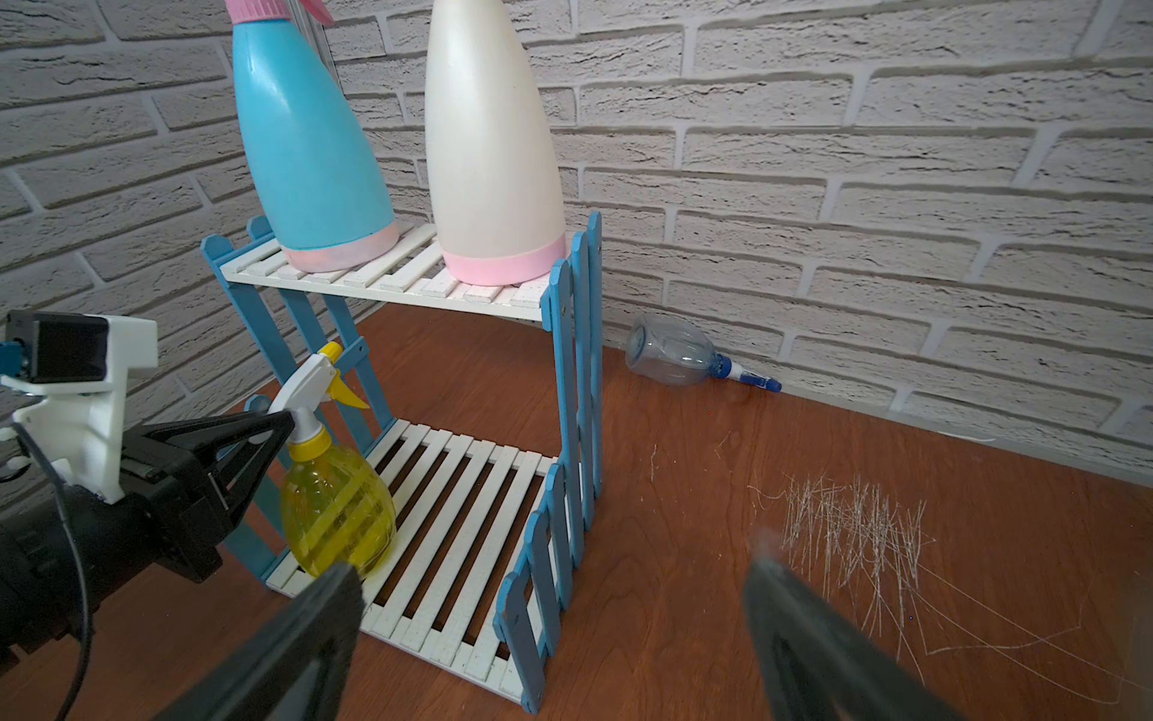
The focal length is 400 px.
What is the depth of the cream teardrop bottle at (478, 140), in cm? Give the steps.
Actual span: about 7.3 cm
Edges: (426, 148), (549, 131)
Span in pixels = sqrt((549 - 426)^2 + (148 - 131)^2) = 124 px
Distance = focal length * actual span / span in pixels = 400 * 7.3 / 124 = 23.5 cm
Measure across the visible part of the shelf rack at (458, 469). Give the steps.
Actual span: about 32.7 cm
Edges: (401, 237), (405, 651)
Span in pixels = sqrt((405 - 401)^2 + (651 - 237)^2) = 414 px
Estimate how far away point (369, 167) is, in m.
0.294
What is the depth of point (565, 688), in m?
0.329
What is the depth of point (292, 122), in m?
0.253
